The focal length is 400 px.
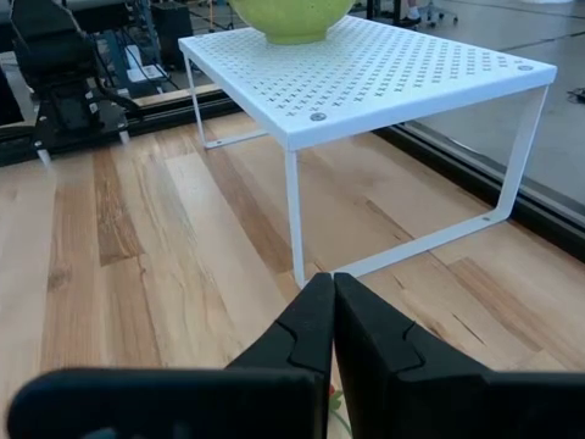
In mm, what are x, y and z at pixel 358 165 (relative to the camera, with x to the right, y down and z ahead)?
(79, -65, 471)

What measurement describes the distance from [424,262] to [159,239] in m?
0.245

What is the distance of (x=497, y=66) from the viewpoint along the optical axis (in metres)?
0.300

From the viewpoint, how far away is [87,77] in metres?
0.535

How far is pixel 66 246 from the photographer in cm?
38.1

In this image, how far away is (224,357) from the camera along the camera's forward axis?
0.880 feet

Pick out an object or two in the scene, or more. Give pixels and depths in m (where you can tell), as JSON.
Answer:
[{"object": "stand", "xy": [394, 79], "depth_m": 0.288}, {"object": "colander", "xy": [289, 15]}]

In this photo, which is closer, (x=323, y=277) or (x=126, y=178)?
(x=323, y=277)

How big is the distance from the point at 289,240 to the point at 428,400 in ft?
1.050

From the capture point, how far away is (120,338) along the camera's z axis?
0.288 m

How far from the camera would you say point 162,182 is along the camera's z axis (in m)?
0.470

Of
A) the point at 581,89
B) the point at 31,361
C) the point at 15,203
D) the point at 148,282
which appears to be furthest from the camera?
the point at 581,89

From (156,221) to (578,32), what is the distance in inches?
202.65

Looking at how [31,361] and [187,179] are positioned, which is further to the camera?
[187,179]

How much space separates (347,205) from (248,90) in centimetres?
16.8

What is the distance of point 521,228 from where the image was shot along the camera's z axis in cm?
35.6

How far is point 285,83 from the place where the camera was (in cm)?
29.9

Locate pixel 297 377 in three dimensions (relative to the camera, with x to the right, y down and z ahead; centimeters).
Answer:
(0.0, 1.4, 3.5)
